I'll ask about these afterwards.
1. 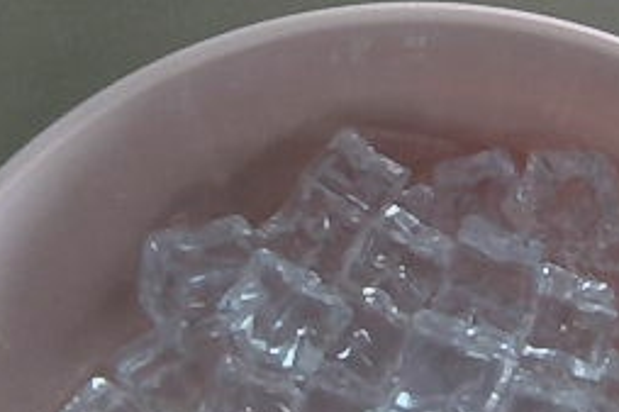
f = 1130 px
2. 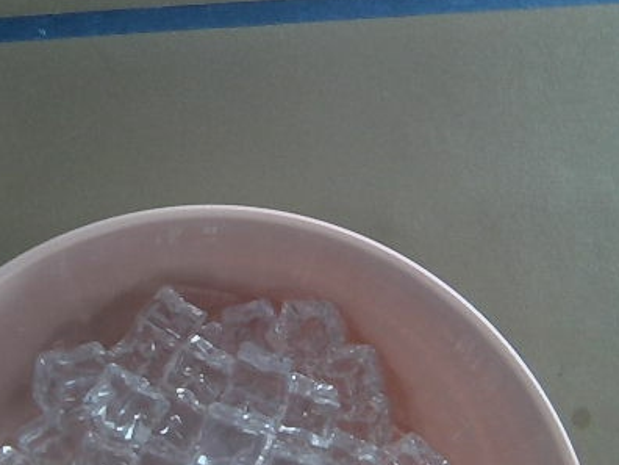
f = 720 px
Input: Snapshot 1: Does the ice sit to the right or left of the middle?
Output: Left.
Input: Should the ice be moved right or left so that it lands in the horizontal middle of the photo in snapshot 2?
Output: Right.
